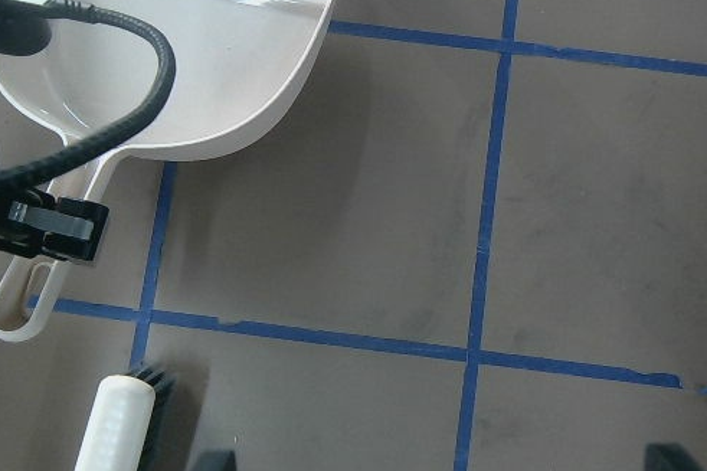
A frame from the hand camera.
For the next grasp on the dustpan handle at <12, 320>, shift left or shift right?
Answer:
I'd say left.
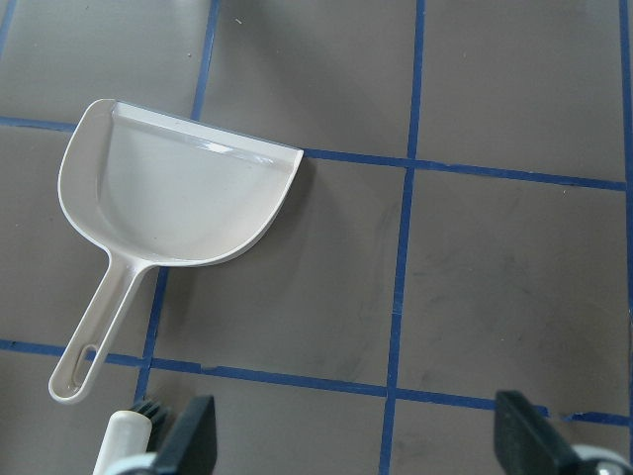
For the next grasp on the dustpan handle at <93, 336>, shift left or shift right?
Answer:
I'd say left.
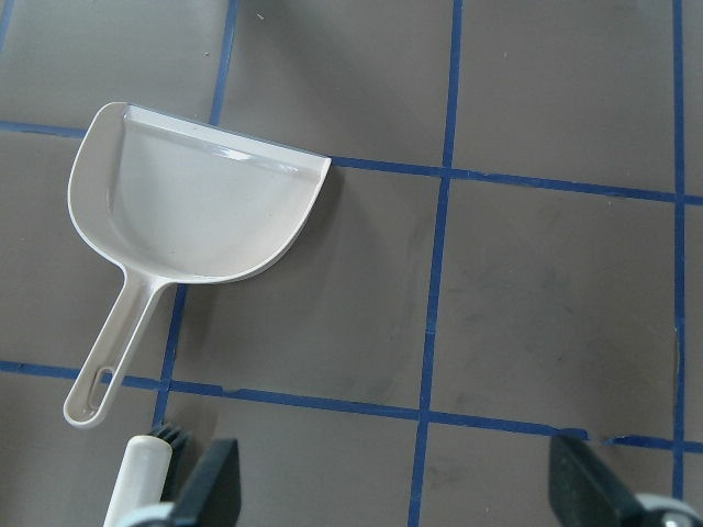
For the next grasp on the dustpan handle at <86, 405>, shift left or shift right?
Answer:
I'd say left.
